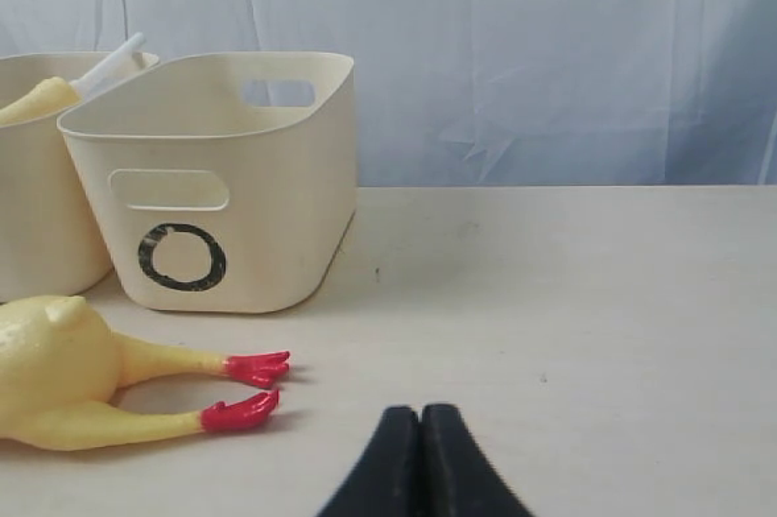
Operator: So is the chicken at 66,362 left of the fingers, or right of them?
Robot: Left
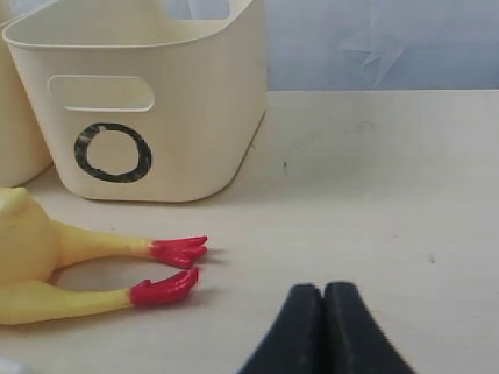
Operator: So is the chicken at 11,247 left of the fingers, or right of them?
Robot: Left
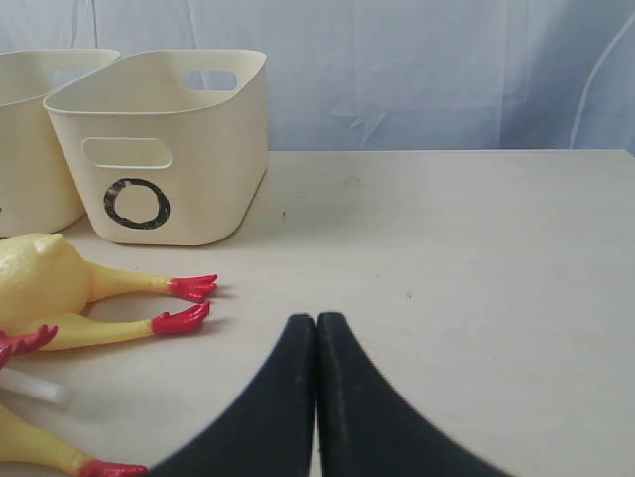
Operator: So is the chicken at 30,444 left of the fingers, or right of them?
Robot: Left
